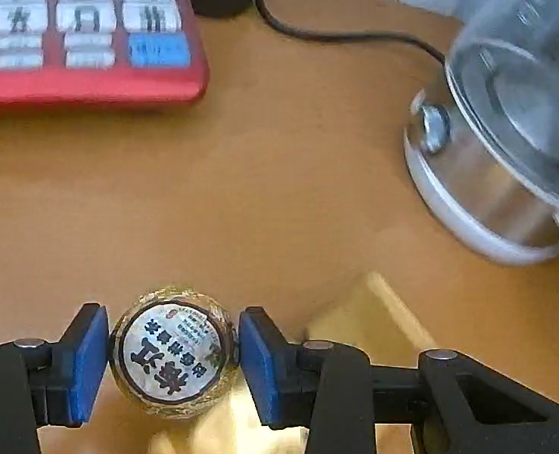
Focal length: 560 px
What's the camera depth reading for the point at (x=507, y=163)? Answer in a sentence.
The point at (x=507, y=163) lies at roughly 27.3 centimetres from the camera.

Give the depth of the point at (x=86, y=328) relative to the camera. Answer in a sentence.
From the viewpoint of this photo, the point at (x=86, y=328) is 11.4 centimetres away.

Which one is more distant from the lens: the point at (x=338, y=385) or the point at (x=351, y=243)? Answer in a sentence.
Measured from the camera, the farther of the point at (x=338, y=385) and the point at (x=351, y=243) is the point at (x=351, y=243).

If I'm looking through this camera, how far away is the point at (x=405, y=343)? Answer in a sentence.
The distance between the lens and the point at (x=405, y=343) is 25.8 centimetres.

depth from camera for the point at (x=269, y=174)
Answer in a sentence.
The depth of the point at (x=269, y=174) is 29.7 centimetres.

